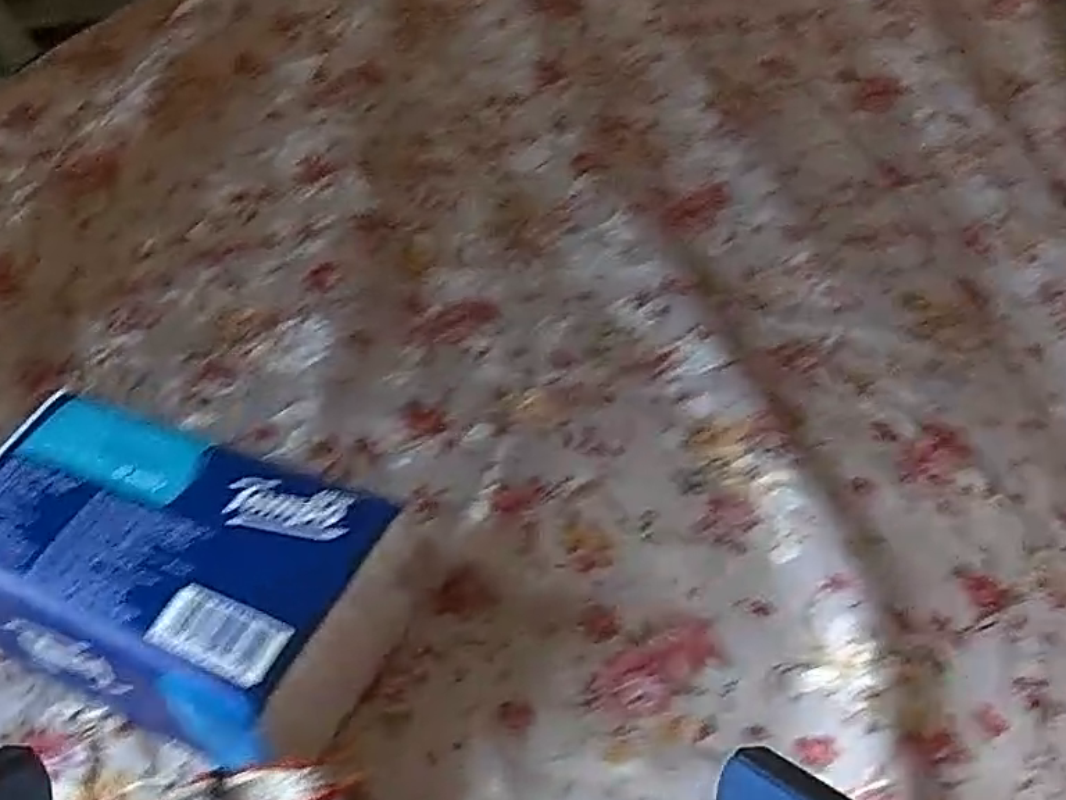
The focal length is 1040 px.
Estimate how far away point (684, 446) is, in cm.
42.1
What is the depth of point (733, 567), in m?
0.365
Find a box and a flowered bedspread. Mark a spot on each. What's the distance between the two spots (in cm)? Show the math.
Box: pixel (215, 593), depth ≈ 29.9 cm
Flowered bedspread: pixel (616, 161), depth ≈ 59.7 cm
Difference in the image plane ≈ 29.9 cm
Depth difference = 59.7 - 29.9 = 29.8 cm
Distance = √(difference in the image plane² + depth difference²) = √(29.9² + 29.8²) = 42.2 cm
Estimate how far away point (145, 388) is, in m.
0.476
